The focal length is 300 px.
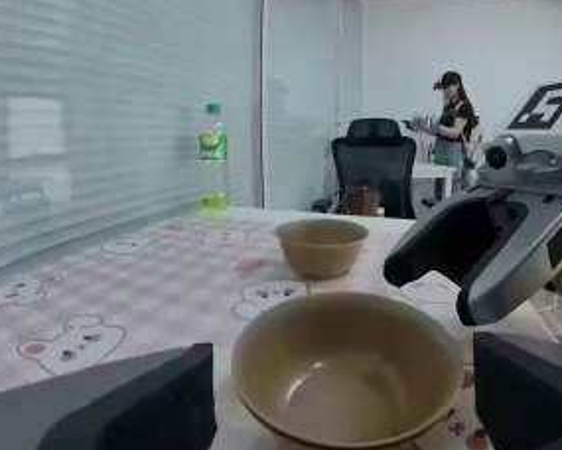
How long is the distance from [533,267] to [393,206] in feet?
5.401

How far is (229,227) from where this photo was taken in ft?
1.863

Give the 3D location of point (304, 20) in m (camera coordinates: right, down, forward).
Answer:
(0.079, -0.957, 1.204)

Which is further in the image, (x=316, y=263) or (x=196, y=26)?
(x=196, y=26)

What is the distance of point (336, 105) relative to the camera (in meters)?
1.871

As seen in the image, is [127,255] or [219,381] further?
[127,255]

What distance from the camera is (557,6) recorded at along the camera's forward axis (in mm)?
1821

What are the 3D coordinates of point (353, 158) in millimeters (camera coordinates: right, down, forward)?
(441, -405, 1743)

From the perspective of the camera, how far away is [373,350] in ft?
0.609

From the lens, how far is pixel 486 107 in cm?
244.6

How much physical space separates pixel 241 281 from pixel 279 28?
3.330 feet

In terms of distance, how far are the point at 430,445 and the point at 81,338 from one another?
28.0cm

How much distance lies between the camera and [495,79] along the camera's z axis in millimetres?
2336

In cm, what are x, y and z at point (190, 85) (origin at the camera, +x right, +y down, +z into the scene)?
(-22.8, -32.7, 66.9)

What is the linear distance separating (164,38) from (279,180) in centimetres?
68.1

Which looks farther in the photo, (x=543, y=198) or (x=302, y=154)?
(x=302, y=154)

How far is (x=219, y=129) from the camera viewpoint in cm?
66.1

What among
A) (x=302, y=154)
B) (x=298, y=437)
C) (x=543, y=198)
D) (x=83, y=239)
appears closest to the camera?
(x=298, y=437)

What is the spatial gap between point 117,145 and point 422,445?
0.610m

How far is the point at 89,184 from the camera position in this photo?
488 millimetres

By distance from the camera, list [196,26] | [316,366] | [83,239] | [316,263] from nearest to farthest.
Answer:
1. [316,366]
2. [316,263]
3. [83,239]
4. [196,26]

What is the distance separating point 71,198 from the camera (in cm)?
46.0

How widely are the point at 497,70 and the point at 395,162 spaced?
2071 mm
